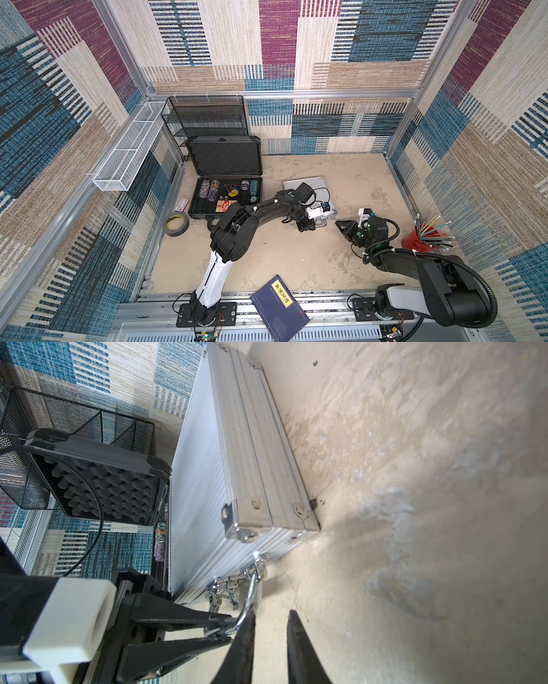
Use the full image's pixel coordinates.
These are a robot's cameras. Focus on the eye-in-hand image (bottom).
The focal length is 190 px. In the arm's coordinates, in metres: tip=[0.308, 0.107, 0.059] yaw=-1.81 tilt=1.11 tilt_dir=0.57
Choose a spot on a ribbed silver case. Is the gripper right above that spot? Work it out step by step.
Ribbed silver case: pixel (201, 490)
Spot straight below the gripper: (334, 607)
Gap right in the image ~ -0.100 m
Gap up in the image ~ 0.086 m
Image right, in the arm's axes = (cos(yaw), sin(yaw)) = (cos(-1.81), sin(-1.81)) = (-0.237, -0.972)
Image up, in the arm's axes = (-sin(yaw), cos(yaw)) = (0.972, -0.237)
Move = gap right * image right + gap up * image up = -0.100 * (-0.237, -0.972) + 0.086 * (0.972, -0.237) = (0.107, 0.077) m
New position = tip + move = (0.308, 0.107) + (0.107, 0.077) = (0.415, 0.184) m
Length of the move = sqrt(0.107**2 + 0.077**2) = 0.132 m
Lined up (within 0.02 m)? 0.132 >= 0.02, so no
